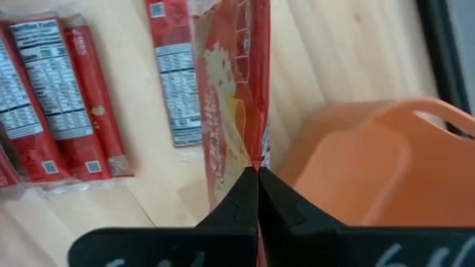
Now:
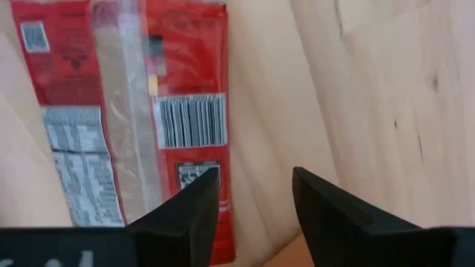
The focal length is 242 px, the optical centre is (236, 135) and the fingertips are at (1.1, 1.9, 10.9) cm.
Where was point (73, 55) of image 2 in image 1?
[177, 16]
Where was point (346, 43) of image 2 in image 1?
[312, 6]
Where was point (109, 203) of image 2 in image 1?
[194, 99]
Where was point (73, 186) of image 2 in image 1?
[173, 93]
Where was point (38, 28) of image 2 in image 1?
[159, 5]
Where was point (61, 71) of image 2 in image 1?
[170, 25]
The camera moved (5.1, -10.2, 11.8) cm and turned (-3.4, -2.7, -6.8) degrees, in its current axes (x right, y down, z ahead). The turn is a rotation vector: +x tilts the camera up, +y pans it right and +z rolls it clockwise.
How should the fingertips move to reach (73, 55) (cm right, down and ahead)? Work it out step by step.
In image 1: (177, 16)
Lens distortion: small
With the camera's turn undone = (177, 16) rotated by (3.4, 2.7, 6.8) degrees = (203, -7)
Disparity in x = 203 - 73 = 130 px
Pixels from centre = 203 - 236 = -33 px
Depth = (focal length · move right - pixels from centre · move ahead) / disparity = (242 · 5.1 - (-33) · 11.8) / 130 = (1234.2 - (-389.4)) / 130 = 1623.6 / 130 = 12.5 cm
Right of the camera = (x - centre x) · depth / focal length = (73 - 236) · 12.5 / 242 = -8.4 cm
Down from the camera = (y - centre y) · depth / focal length = (55 - 135) · 12.5 / 242 = -4.1 cm
From the fingertips = (right, down, depth) - fingertips = (-8.4, -4.1, 12.5) - (1.1, 1.9, 10.9) = (-9.5, -6.0, 1.6) cm
Between the fingers? no
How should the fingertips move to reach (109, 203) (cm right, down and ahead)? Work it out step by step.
In image 1: (194, 99)
Lens distortion: small
With the camera's turn undone = (194, 99) rotated by (3.4, 2.7, 6.8) degrees = (211, 80)
Disparity in y = 80 - 203 = -123 px
Pixels from centre = 80 - 135 = -55 px
Depth = (focal length · move down - pixels from centre · move ahead) / disparity = (242 · (-10.2) - (-55) · 11.8) / (-123) = (-2468.4 - (-649)) / (-123) = -1819.4 / (-123) = 14.8 cm
Right of the camera = (x - centre x) · depth / focal length = (109 - 236) · 14.8 / 242 = -7.8 cm
Down from the camera = (y - centre y) · depth / focal length = (203 - 135) · 14.8 / 242 = 4.2 cm
From the fingertips = (right, down, depth) - fingertips = (-7.8, 4.2, 14.8) - (1.1, 1.9, 10.9) = (-8.9, 2.3, 3.9) cm
Between the fingers? no
